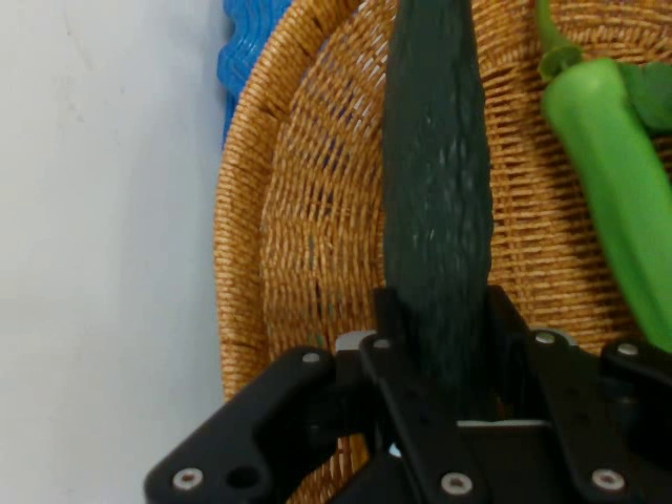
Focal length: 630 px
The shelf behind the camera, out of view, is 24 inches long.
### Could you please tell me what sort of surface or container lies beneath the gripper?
It is a round, woven wicker-style basket in a tan-brown colour.

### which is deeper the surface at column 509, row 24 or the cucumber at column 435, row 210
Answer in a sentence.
The surface at column 509, row 24 is deeper.

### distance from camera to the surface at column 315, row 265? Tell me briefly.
Close to 28.0 centimeters.

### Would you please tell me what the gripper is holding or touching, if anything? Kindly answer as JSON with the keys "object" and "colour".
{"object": "long cucumber-like vegetable", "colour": "dark green"}

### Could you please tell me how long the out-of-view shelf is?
24 inches

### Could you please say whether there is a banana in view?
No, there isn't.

